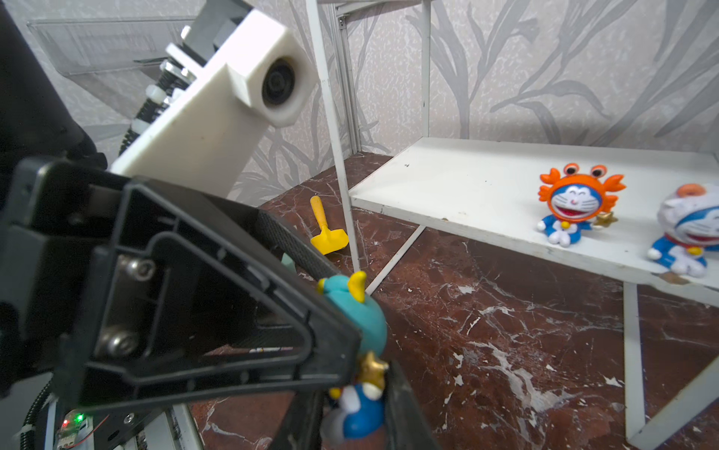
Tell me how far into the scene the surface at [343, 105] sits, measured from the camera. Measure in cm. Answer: approximately 86.5 cm
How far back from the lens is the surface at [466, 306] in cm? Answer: approximately 34.0 cm
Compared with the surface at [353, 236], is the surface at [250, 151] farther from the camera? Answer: no
